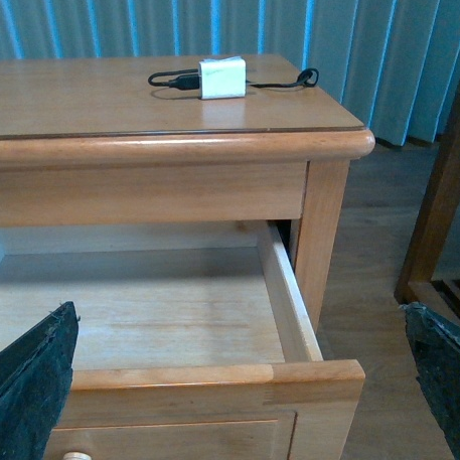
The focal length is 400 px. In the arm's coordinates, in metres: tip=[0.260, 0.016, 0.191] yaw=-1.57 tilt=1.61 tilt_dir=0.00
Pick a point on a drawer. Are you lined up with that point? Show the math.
Drawer: at (282, 290)
Going straight down, the gripper lands: below the picture
Offset right in the picture ~ 0.062 m
Offset up in the picture ~ 0.225 m
Picture right, in the arm's axes = (cos(yaw), sin(yaw)) = (cos(-1.57), sin(-1.57)) = (0.001, -1.000)
Picture up, in the arm's axes = (-sin(yaw), cos(yaw)) = (1.000, 0.001)
Move = offset right * picture right + offset up * picture up = 0.062 * (0.001, -1.000) + 0.225 * (1.000, 0.001) = (0.225, -0.062) m
Target = tip + move = (0.260, 0.016) + (0.225, -0.062) = (0.485, -0.046) m
Length of the move = sqrt(0.225**2 + (-0.062)**2) = 0.233 m
Lined up (within 0.02 m)? 0.233 >= 0.02, so no
